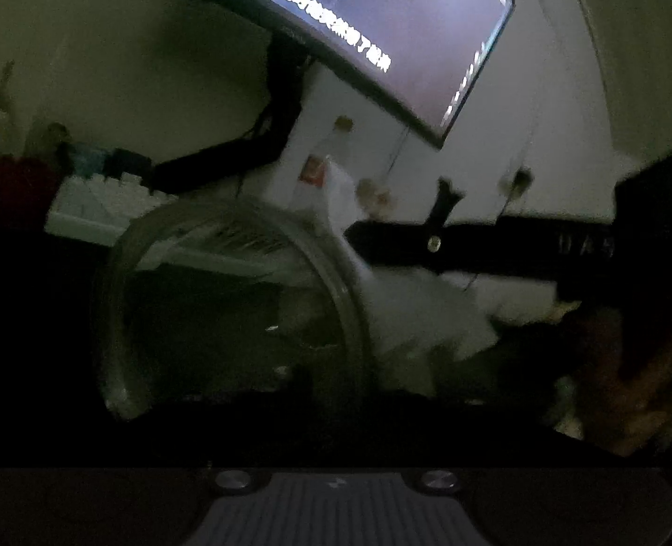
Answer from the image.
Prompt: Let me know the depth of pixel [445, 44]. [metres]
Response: 0.419m.

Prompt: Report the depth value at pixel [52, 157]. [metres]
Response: 0.346m.

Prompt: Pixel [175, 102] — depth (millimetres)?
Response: 478mm.

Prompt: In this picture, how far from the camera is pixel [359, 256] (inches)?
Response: 5.8in.

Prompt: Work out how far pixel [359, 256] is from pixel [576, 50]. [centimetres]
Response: 172.4cm.

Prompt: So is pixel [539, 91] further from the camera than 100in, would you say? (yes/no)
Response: No.

